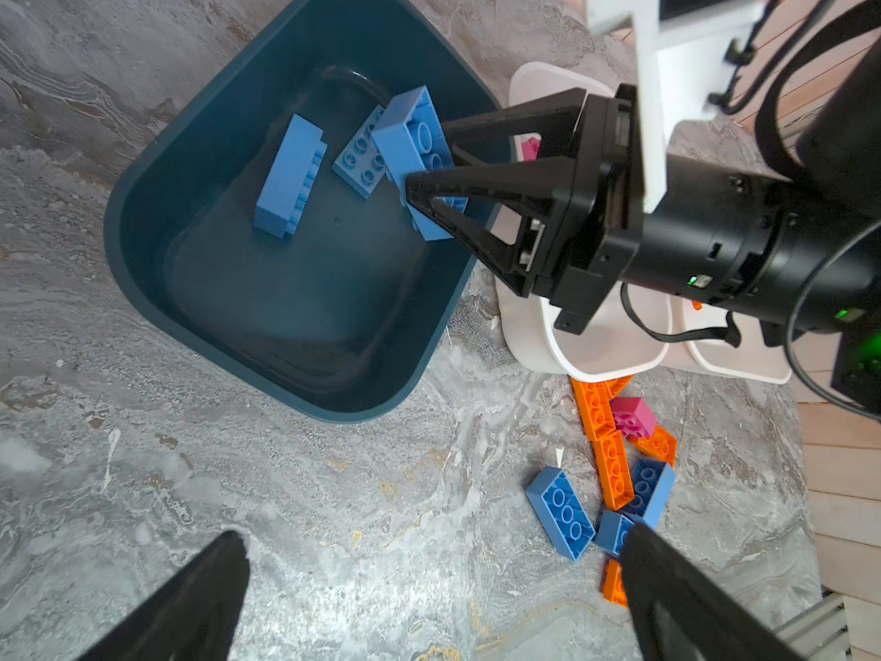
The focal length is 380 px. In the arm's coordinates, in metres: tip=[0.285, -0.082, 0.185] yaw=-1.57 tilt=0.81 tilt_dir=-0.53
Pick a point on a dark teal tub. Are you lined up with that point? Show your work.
Dark teal tub: pixel (320, 313)
Spot straight below the gripper: (298, 469)
Offset right in the picture ≈ 0.007 m
Offset up in the picture ≈ 0.094 m
Picture right, in the arm's axes = (cos(yaw), sin(yaw)) = (cos(-1.57), sin(-1.57)) = (0.001, -1.000)
Picture up, in the arm's axes = (-sin(yaw), cos(yaw)) = (1.000, 0.001)
Move = offset right * picture right + offset up * picture up = 0.007 * (0.001, -1.000) + 0.094 * (1.000, 0.001) = (0.094, -0.007) m
New position = tip + move = (0.285, -0.082) + (0.094, -0.007) = (0.379, -0.089) m
Length of the move = sqrt(0.094^2 + (-0.007)^2) = 0.094 m
Lined up (within 0.02 m)? 0.094 >= 0.02, so no
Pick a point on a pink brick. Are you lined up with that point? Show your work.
Pink brick: pixel (635, 420)
Spot straight below the gripper: (298, 469)
Offset right in the picture ≈ 0.306 m
Offset up in the picture ≈ 0.026 m
Picture right, in the arm's axes = (cos(yaw), sin(yaw)) = (cos(-1.57), sin(-1.57)) = (0.001, -1.000)
Picture up, in the arm's axes = (-sin(yaw), cos(yaw)) = (1.000, 0.001)
Move = offset right * picture right + offset up * picture up = 0.306 * (0.001, -1.000) + 0.026 * (1.000, 0.001) = (0.026, -0.306) m
New position = tip + move = (0.285, -0.082) + (0.026, -0.306) = (0.311, -0.388) m
Length of the move = sqrt(0.026^2 + (-0.306)^2) = 0.307 m
Lined up (within 0.02 m)? 0.307 >= 0.02, so no
